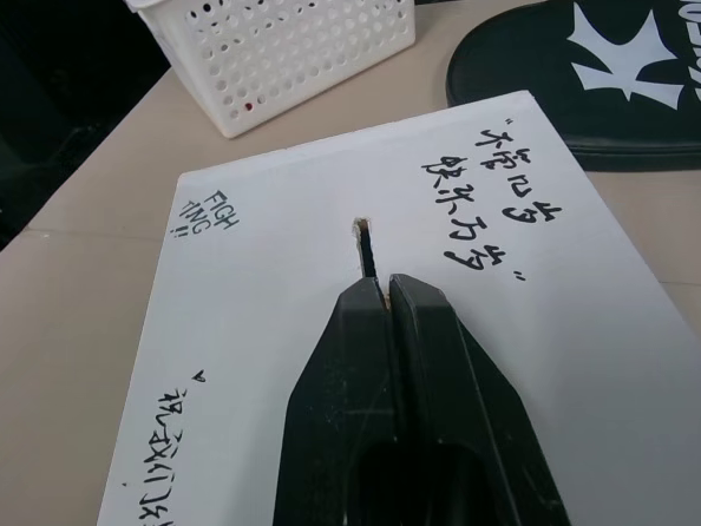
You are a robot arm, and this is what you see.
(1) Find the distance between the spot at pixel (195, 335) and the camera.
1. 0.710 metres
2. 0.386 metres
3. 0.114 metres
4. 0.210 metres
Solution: 3.
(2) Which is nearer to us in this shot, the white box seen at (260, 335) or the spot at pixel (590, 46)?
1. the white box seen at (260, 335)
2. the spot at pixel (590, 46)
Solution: 1.
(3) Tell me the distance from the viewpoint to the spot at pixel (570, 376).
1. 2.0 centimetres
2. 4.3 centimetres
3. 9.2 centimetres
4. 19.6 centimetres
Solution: 3.
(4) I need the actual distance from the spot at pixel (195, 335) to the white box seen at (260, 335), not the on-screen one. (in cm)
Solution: 1.7 centimetres
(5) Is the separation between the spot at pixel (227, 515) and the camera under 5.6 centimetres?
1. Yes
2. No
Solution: 2.
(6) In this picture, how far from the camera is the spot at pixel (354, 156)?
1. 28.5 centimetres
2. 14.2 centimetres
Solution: 2.
